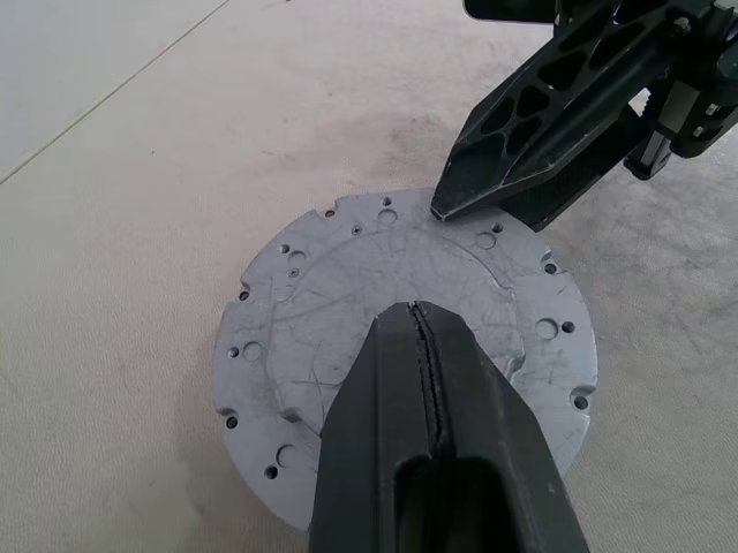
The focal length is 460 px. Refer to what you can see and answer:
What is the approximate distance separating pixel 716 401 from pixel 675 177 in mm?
92

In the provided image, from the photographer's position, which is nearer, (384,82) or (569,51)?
(569,51)

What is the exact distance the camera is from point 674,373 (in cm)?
11.7

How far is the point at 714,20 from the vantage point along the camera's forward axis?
0.325 feet

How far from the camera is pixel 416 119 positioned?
0.642ft

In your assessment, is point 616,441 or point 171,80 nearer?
point 616,441

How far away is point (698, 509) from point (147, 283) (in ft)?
0.527

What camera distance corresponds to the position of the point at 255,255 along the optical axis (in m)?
0.143

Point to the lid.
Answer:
(382, 300)

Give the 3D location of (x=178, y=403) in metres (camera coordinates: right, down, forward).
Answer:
(-0.048, 0.032, 0.114)

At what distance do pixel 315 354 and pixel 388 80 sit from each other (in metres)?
0.157

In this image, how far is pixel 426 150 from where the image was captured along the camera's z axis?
0.183m

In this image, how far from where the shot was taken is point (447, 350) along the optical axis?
0.239 feet

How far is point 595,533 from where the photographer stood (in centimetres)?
9.5

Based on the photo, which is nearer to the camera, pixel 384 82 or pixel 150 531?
pixel 150 531

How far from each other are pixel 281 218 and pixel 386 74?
0.344 ft

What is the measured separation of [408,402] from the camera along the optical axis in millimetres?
63

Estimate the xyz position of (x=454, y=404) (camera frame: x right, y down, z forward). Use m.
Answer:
(0.012, 0.017, 0.062)
